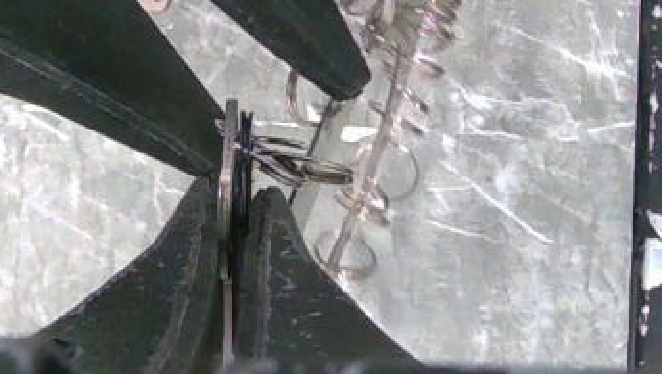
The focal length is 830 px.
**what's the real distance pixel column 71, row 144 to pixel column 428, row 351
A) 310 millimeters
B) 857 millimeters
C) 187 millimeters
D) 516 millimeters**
C) 187 millimeters

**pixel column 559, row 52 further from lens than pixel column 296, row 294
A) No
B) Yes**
B) Yes

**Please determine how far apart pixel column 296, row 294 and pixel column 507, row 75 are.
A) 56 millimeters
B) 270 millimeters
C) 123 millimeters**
B) 270 millimeters

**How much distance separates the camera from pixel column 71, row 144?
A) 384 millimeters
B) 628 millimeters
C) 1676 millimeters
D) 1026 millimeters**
A) 384 millimeters

